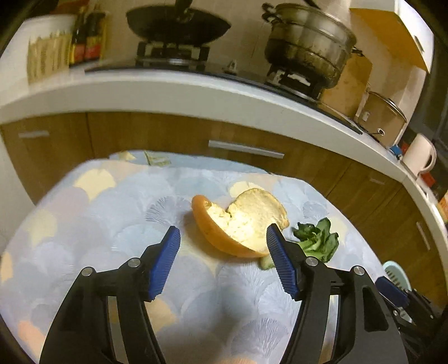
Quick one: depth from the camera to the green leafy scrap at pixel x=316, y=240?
167 millimeters
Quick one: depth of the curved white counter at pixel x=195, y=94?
216 millimeters
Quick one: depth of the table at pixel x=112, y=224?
141 millimeters
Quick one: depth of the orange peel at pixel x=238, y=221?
178 millimeters
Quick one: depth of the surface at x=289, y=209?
215 millimeters
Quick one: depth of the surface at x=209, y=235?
138 millimeters
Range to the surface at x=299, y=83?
468 millimeters
